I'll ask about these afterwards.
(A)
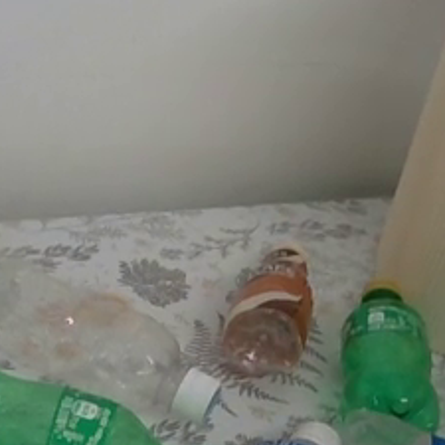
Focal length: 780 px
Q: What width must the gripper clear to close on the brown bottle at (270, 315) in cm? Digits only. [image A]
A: 6.0
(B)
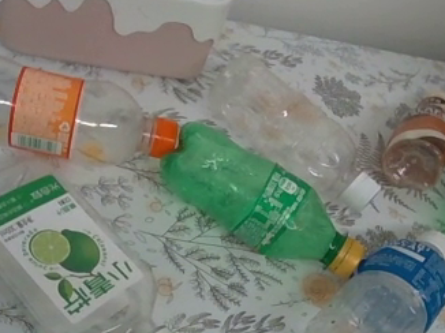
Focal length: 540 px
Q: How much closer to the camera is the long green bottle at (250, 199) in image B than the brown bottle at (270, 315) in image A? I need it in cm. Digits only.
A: 14.0
